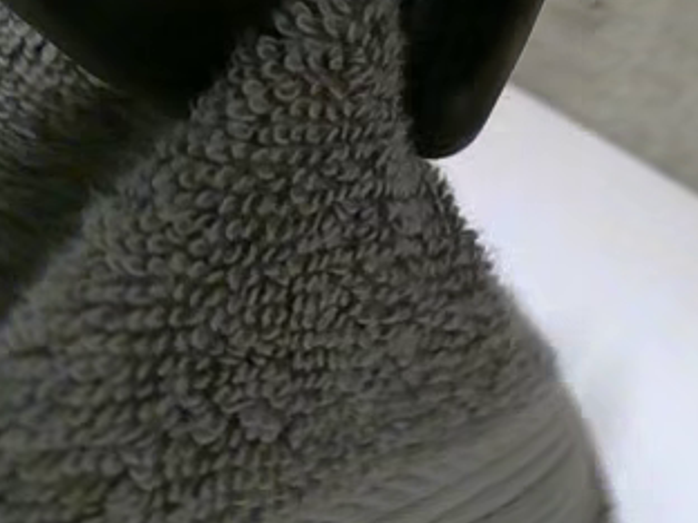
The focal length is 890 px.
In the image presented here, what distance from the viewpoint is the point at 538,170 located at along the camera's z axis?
520 mm

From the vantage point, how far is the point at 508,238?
1.440ft

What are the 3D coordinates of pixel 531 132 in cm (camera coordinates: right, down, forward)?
(11.8, -8.3, 56.2)

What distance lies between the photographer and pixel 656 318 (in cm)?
42.6

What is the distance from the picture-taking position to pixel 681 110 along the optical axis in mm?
573

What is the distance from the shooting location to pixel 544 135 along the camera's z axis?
1.871 ft

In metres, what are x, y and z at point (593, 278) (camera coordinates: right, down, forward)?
(0.124, 0.008, 0.438)

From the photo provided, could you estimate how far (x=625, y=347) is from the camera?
39.4 centimetres

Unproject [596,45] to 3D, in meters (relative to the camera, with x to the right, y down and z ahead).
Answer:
(0.169, -0.148, 0.585)

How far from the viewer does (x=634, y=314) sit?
1.384ft

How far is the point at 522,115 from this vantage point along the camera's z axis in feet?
1.911

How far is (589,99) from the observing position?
0.601m
